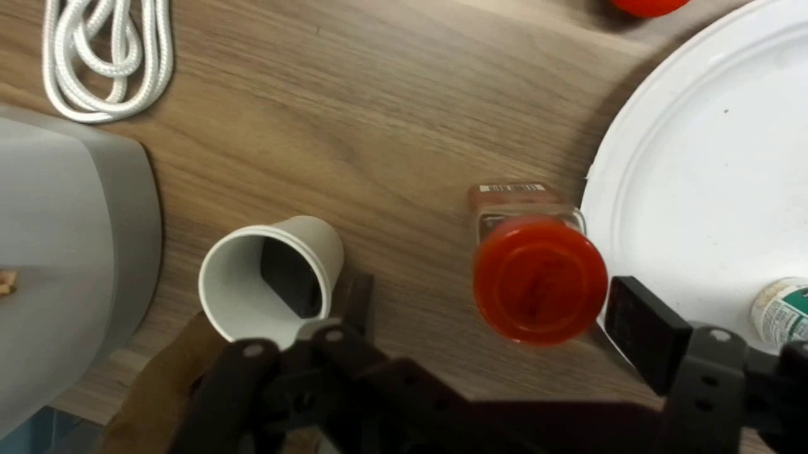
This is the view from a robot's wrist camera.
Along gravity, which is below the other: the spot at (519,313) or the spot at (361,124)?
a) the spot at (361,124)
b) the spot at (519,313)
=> a
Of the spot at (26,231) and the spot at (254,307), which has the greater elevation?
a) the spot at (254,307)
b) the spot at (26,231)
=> b
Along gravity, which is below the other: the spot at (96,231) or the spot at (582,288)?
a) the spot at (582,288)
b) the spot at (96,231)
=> b
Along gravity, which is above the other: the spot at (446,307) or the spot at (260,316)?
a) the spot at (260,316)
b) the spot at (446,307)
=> a
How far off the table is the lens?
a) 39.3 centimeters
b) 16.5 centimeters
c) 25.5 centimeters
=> c
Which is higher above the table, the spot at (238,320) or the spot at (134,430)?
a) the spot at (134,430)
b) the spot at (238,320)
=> a
